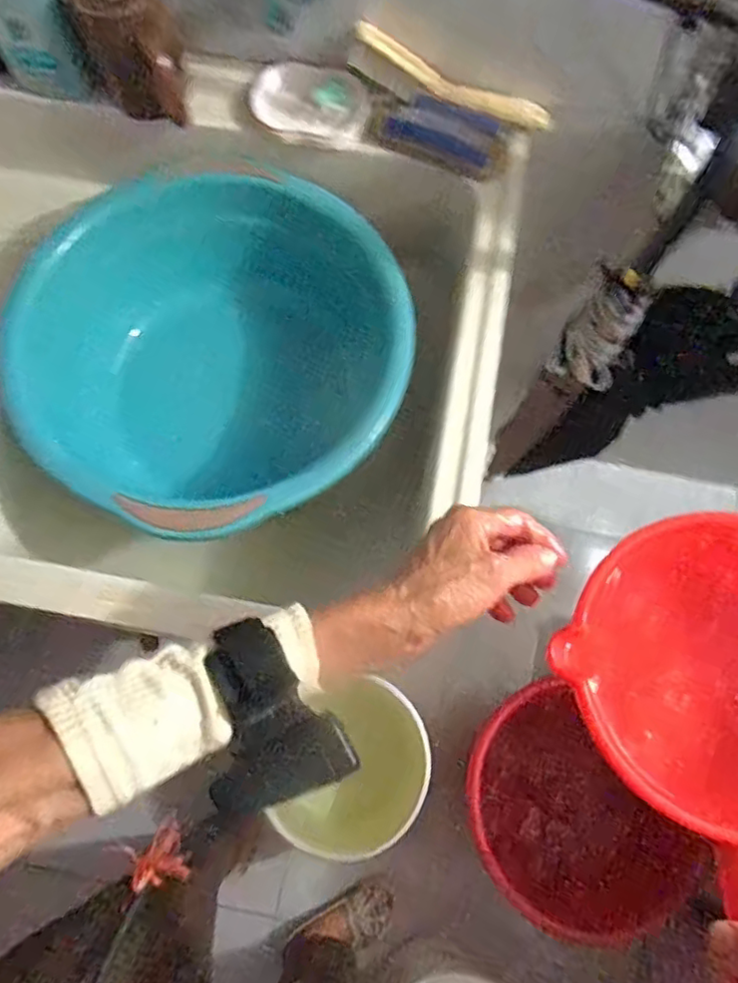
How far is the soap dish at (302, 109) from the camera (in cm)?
64.2
